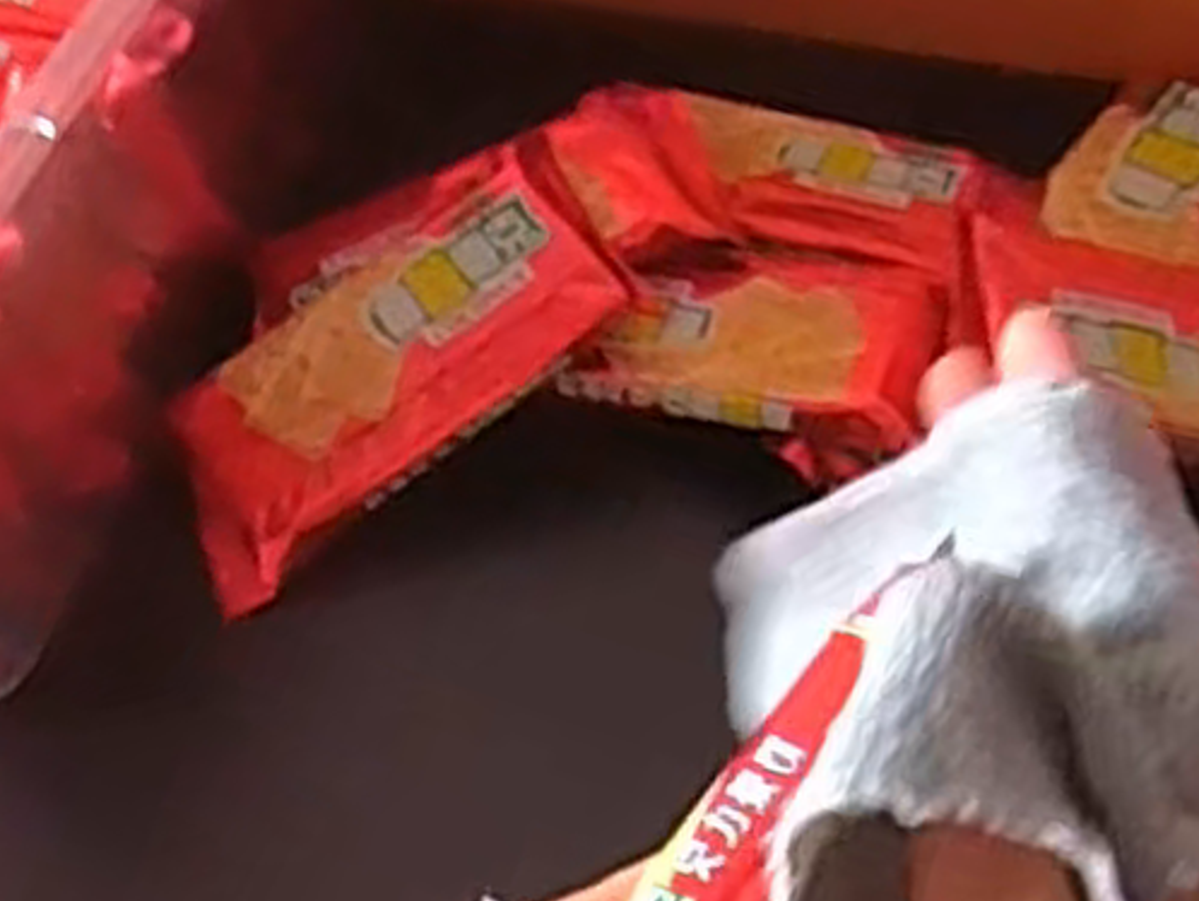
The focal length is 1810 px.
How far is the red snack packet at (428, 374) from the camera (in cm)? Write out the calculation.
Opposite edges: (200, 542), (590, 230)
Physical size ≈ 12.0 cm
Size in pixels = √((590 − 200)² + (542 − 230)²) = 499 px
Distance from the camera = focal length × physical size ÷ size in pixels = 1810 × 12.0 ÷ 499 = 43.5 cm
